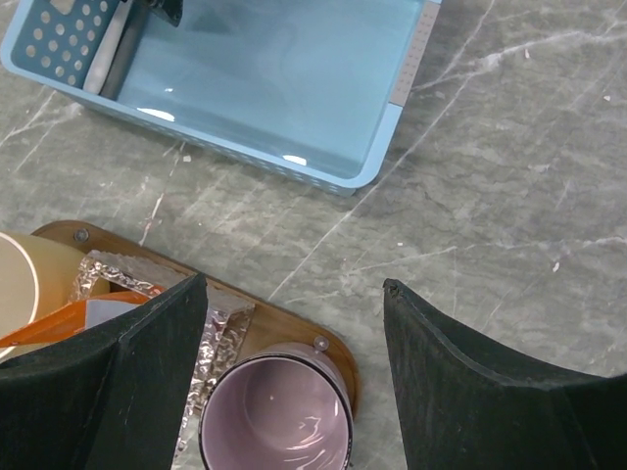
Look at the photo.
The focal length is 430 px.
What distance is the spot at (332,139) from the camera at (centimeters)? Around 37.1 cm.
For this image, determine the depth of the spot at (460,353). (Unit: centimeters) Around 8.1 cm.
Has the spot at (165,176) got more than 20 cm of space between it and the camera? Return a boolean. True
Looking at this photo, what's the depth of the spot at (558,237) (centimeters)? Around 35.4 cm.
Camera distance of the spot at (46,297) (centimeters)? Around 24.7 cm.
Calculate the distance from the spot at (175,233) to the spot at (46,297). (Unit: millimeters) Around 137 mm.
